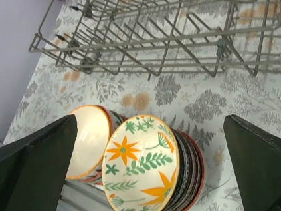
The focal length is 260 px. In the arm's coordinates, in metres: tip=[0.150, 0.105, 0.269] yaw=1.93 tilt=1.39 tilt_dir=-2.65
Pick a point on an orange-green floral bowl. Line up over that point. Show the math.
Orange-green floral bowl: at (140, 167)
Where the gripper would land: (271, 164)
Gap right in the image ≈ -0.158 m
Gap up in the image ≈ 0.001 m
Image right, in the arm's axes = (cos(yaw), sin(yaw)) = (cos(1.93), sin(1.93)) = (-0.352, 0.936)
Image up, in the arm's axes = (-sin(yaw), cos(yaw)) = (-0.936, -0.352)
Move = gap right × image right + gap up × image up = -0.158 × (-0.352, 0.936) + 0.001 × (-0.936, -0.352) = (0.055, -0.148) m
Target = tip + move = (0.150, 0.105) + (0.055, -0.148) = (0.205, -0.043) m
Length of the move = √(0.055² + (-0.148)²) = 0.158 m
Already lined up (within 0.02 m)? 0.158 ≥ 0.02, so no
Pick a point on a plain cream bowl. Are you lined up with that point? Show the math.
Plain cream bowl: at (89, 136)
Where the gripper would land: (271, 164)
Gap right in the image ≈ -0.002 m
Gap up in the image ≈ -0.025 m, ignoring height (the point only appears above the landing spot because of the viewpoint)
Image right, in the arm's axes = (cos(yaw), sin(yaw)) = (cos(1.93), sin(1.93)) = (-0.352, 0.936)
Image up, in the arm's axes = (-sin(yaw), cos(yaw)) = (-0.936, -0.352)
Move = gap right × image right + gap up × image up = -0.002 × (-0.352, 0.936) + (-0.025) × (-0.936, -0.352) = (0.024, 0.007) m
Target = tip + move = (0.150, 0.105) + (0.024, 0.007) = (0.174, 0.112) m
Length of the move = √(0.024² + 0.007²) = 0.025 m
Lined up (within 0.02 m)? 0.025 ≥ 0.02, so no
